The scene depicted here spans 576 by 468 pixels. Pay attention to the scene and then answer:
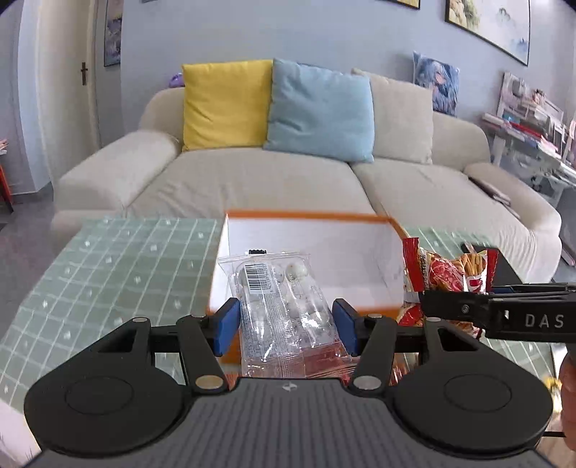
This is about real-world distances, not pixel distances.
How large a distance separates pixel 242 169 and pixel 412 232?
56.3 cm

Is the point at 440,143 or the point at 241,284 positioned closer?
the point at 241,284

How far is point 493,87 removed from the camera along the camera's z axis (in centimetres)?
115.3

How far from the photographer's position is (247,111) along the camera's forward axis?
101.1cm

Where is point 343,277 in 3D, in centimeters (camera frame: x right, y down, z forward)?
(10.1, 6.8, 48.7)

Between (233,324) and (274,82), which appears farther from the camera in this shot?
(274,82)

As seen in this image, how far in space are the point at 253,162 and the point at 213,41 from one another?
80.6 cm

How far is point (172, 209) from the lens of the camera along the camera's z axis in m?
0.650

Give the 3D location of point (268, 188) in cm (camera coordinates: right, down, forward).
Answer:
(-5.9, -14.7, 75.4)

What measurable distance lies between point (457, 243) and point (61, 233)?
1147 mm

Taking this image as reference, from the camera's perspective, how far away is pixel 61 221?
0.609m

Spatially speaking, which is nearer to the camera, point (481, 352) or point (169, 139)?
point (481, 352)

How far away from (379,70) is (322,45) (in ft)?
1.105

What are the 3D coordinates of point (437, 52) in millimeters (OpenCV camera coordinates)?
(850, -1081, 1081)

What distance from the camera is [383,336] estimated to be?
0.279ft

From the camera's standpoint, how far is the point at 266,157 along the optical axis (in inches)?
37.60

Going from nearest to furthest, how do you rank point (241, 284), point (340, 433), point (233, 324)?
point (340, 433) < point (233, 324) < point (241, 284)

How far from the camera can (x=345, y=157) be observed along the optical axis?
1.007 metres

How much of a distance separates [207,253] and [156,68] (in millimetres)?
1258

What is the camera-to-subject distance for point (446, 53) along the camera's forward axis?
3.545 feet

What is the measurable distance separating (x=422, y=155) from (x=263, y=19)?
1.045 meters

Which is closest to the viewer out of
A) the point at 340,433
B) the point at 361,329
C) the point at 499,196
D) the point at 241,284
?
the point at 340,433

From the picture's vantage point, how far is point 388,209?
741 millimetres
